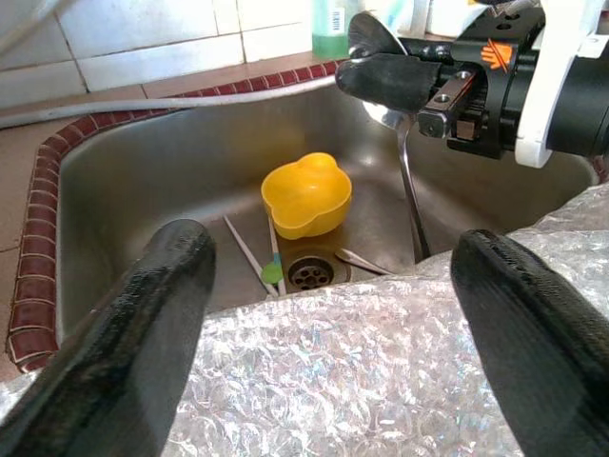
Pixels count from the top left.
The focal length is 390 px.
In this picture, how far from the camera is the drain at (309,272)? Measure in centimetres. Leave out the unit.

43.3

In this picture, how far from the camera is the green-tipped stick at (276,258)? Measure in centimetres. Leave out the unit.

44.0

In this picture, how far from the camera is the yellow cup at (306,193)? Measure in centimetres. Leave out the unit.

47.1

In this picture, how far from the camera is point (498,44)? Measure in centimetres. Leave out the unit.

16.1

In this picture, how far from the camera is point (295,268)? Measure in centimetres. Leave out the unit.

43.4

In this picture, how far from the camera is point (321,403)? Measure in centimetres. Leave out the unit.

11.8

